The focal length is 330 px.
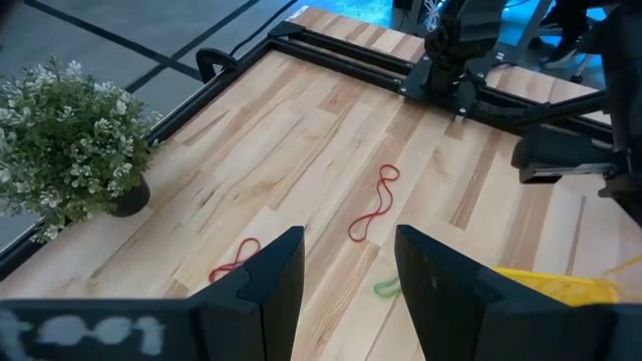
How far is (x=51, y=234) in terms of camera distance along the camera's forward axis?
1.098 feet

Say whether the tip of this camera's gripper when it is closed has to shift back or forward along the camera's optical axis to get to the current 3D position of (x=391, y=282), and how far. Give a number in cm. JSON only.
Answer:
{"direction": "forward", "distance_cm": 29.8}

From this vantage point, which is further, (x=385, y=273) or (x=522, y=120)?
(x=522, y=120)

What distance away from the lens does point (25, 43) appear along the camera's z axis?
7.512 ft

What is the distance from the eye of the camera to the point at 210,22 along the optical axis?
7.860 ft

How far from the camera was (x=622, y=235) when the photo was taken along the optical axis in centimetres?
43.5

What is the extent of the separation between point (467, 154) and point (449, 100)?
0.346ft

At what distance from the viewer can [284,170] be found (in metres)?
0.514

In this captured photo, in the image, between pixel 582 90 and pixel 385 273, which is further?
pixel 582 90

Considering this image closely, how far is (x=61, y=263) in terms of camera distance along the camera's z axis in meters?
0.433

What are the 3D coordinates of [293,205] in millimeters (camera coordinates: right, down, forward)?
(-44, 31, 476)

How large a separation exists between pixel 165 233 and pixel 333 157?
0.273 m

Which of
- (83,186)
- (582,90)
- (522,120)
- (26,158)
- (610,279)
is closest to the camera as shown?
(26,158)

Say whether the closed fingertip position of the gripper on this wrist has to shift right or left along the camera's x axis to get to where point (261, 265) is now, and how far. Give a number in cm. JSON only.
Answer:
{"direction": "left", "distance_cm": 2.5}

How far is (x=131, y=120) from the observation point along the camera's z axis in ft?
1.201

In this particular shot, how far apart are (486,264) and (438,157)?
18.0cm

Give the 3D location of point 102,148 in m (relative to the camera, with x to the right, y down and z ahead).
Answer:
(-0.242, -0.039, 0.354)

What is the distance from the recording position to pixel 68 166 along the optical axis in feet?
1.115

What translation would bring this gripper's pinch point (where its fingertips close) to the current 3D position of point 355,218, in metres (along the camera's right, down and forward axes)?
(0.035, 0.029, 0.352)

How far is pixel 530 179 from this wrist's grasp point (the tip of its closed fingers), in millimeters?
248

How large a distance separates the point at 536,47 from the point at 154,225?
2.543 metres

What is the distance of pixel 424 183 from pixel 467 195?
0.210 ft

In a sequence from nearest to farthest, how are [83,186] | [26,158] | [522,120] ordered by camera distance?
[26,158] → [83,186] → [522,120]

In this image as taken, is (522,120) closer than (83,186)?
No

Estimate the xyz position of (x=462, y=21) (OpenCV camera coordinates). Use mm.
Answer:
(196, -228, 453)

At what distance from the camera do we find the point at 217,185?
0.501 m

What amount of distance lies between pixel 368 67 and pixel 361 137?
17.5cm
